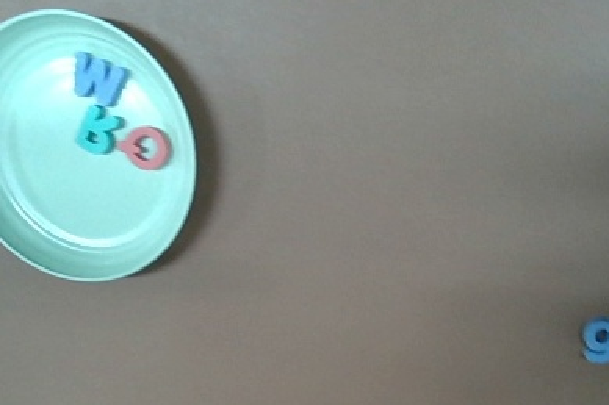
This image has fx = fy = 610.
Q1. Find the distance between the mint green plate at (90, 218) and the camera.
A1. roughly 48.5 cm

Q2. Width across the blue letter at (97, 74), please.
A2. roughly 3.8 cm

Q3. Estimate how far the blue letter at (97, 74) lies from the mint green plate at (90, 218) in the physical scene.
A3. roughly 11.1 cm

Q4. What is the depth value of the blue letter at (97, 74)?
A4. roughly 44.1 cm

